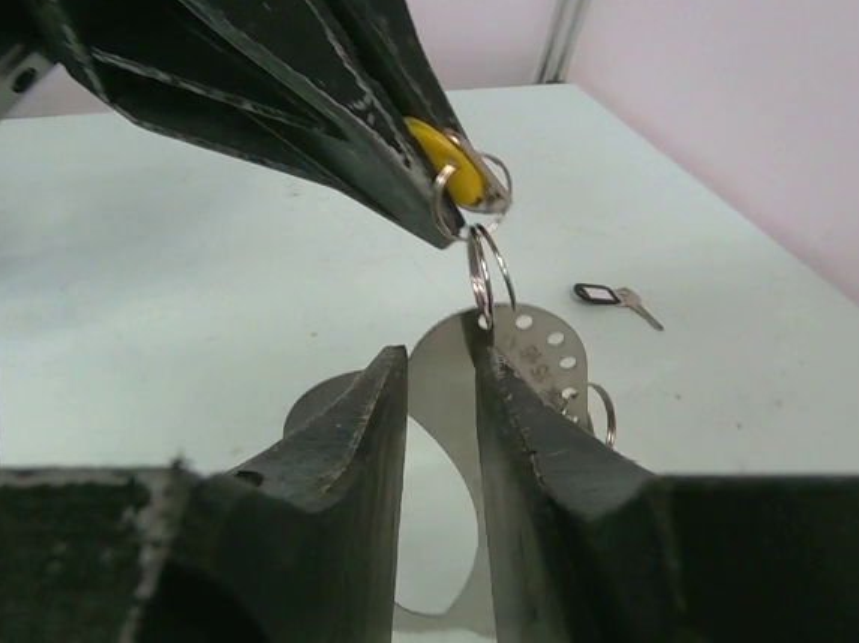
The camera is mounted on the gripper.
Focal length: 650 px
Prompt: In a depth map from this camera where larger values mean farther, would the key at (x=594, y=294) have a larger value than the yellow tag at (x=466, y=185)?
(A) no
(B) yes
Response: B

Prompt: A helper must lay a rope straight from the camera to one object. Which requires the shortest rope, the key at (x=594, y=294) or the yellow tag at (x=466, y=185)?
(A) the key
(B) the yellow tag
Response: B

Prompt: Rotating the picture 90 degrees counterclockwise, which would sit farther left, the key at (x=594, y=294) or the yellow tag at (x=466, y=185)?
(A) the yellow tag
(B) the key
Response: A

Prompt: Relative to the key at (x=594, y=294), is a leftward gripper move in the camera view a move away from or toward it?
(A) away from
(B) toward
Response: A

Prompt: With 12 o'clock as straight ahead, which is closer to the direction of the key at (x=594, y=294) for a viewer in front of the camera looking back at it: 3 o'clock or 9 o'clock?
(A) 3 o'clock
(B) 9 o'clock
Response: B

